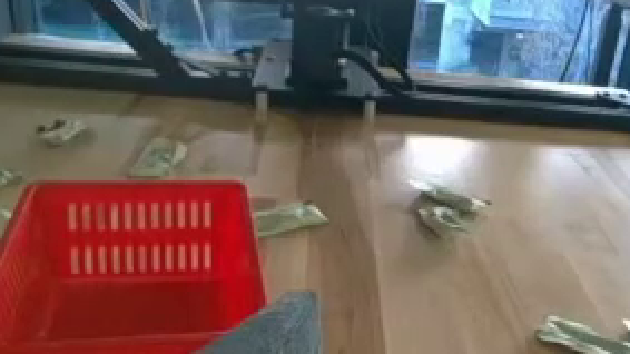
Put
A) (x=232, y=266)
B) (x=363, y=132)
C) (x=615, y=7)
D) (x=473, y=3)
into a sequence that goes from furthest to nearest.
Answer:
(x=473, y=3) > (x=615, y=7) > (x=363, y=132) > (x=232, y=266)

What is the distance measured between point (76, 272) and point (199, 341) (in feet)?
0.474

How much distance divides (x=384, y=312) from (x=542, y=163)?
0.300 metres

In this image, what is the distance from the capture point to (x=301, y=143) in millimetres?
644

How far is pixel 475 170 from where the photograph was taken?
0.615 metres

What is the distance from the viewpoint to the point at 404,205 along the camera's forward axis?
0.544 metres

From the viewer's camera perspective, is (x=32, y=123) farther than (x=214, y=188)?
Yes

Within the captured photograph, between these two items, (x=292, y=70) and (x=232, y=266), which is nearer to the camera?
(x=232, y=266)

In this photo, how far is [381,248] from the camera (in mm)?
480

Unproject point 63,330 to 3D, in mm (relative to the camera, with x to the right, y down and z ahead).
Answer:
(-122, 76, 378)

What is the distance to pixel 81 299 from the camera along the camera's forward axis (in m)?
0.403

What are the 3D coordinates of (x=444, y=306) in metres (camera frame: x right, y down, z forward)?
(0.077, 0.076, 0.421)

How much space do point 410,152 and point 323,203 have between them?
14.0cm

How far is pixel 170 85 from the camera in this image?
2.338 ft

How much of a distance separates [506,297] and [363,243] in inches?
4.05

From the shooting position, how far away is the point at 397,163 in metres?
0.618

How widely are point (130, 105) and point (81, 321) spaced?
1.102ft

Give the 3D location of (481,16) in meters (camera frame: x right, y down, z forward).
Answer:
(0.648, -0.619, 2.765)

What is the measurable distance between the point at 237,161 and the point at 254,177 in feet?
0.104

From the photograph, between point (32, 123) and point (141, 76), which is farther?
point (141, 76)

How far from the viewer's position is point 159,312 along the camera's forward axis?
15.54 inches

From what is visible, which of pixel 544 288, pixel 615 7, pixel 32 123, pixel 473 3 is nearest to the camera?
pixel 544 288

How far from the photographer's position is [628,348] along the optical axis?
0.385 m
